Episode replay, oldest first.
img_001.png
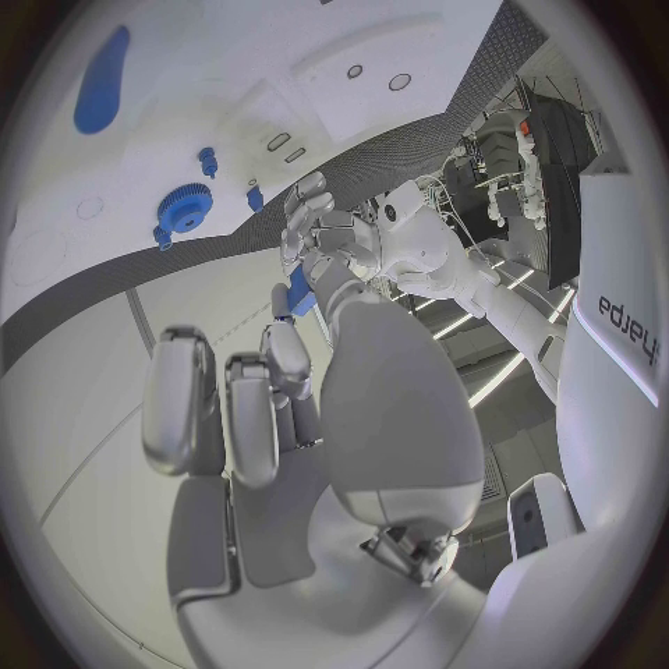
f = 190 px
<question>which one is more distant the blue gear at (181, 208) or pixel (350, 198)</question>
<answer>Pixel (350, 198).</answer>
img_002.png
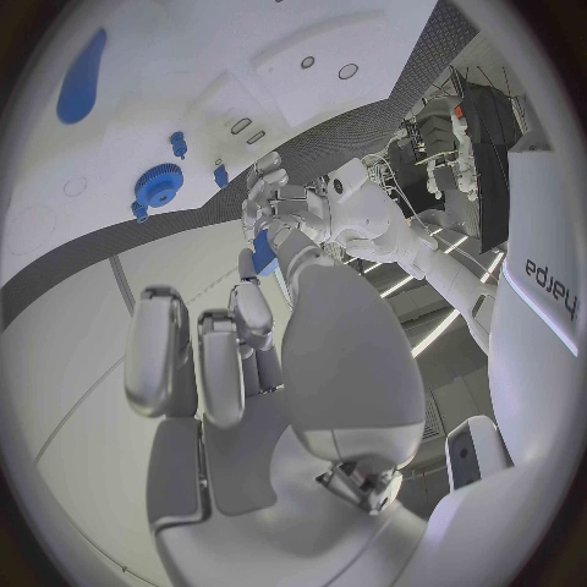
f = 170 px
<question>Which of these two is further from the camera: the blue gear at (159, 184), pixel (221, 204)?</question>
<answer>Pixel (221, 204).</answer>
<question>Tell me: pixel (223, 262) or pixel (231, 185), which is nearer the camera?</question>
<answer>Pixel (231, 185).</answer>
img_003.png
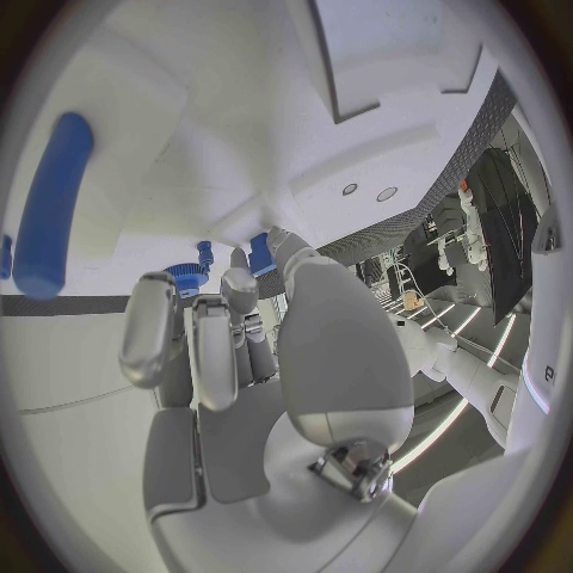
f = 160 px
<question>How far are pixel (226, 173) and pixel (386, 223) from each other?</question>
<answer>Approximately 274mm.</answer>
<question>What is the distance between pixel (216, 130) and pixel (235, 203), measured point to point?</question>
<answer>Approximately 50mm.</answer>
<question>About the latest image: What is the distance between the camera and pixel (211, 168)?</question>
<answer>Approximately 72mm.</answer>
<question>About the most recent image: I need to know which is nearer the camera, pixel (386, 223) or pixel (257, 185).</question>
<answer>Pixel (257, 185).</answer>
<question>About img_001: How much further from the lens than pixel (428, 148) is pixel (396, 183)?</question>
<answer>Approximately 196mm.</answer>
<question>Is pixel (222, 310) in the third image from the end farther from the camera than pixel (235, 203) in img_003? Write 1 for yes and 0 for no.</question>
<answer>1</answer>
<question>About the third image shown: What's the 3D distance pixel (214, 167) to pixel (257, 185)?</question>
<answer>Approximately 31mm.</answer>
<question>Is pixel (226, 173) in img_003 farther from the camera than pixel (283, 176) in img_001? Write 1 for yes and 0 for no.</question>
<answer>0</answer>
